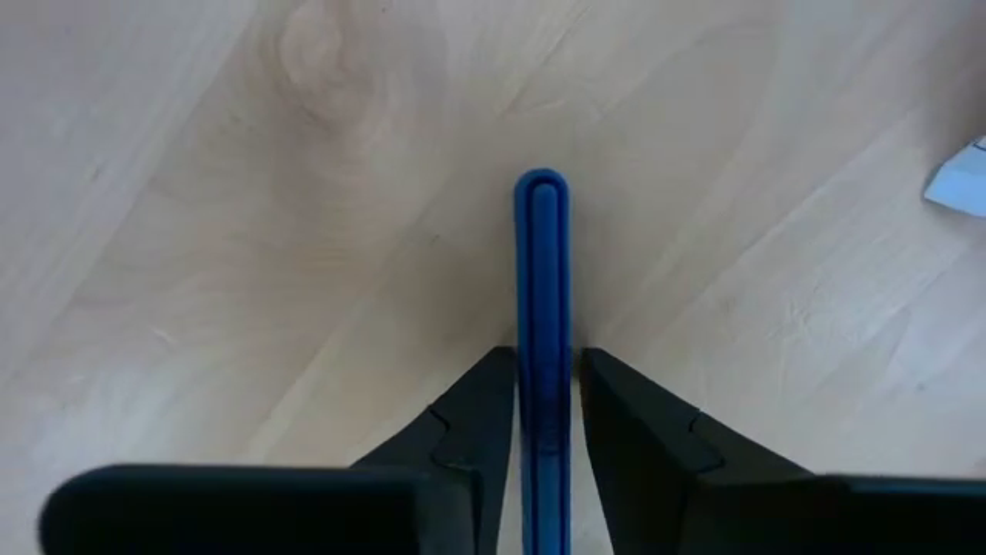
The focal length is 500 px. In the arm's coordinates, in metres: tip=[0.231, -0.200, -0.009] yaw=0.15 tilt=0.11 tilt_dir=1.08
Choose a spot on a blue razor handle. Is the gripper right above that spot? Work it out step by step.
Blue razor handle: at (541, 309)
Spot straight below the gripper: (543, 369)
Gap right in the image: about -0.002 m
Gap up in the image: about 0.015 m
Image right, in the arm's axes = (cos(yaw), sin(yaw)) = (cos(0.15), sin(0.15)) = (0.989, 0.149)
Image up, in the arm's axes = (-sin(yaw), cos(yaw)) = (-0.149, 0.989)
Move = gap right * image right + gap up * image up = -0.002 * (0.989, 0.149) + 0.015 * (-0.149, 0.989) = (-0.004, 0.015) m
Target = tip + move = (0.231, -0.200) + (-0.004, 0.015) = (0.227, -0.185) m
Length of the move = sqrt((-0.004)^2 + 0.015^2) = 0.016 m
Lined up (within 0.02 m)? 0.016 < 0.02, so yes
